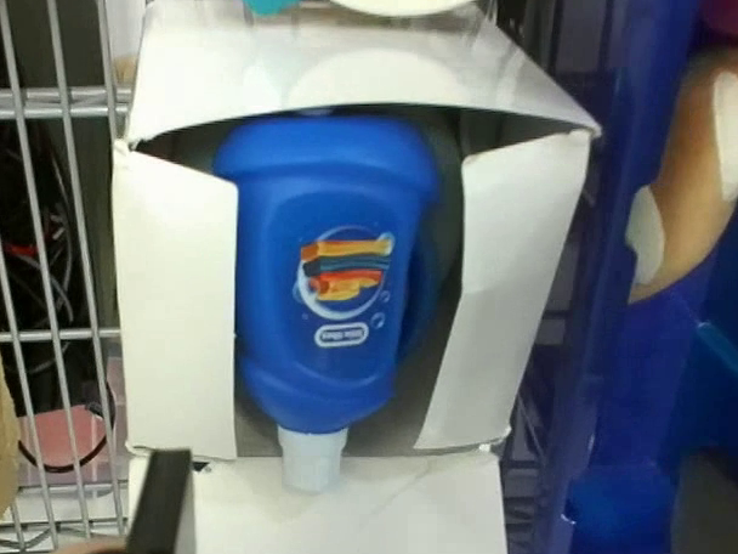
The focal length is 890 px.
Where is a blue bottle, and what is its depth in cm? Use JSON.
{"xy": [331, 229], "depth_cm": 26.6}
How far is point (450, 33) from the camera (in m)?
0.33
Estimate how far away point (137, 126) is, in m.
0.27
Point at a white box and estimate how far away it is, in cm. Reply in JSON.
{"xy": [174, 303], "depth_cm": 28.5}
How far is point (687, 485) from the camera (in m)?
0.16
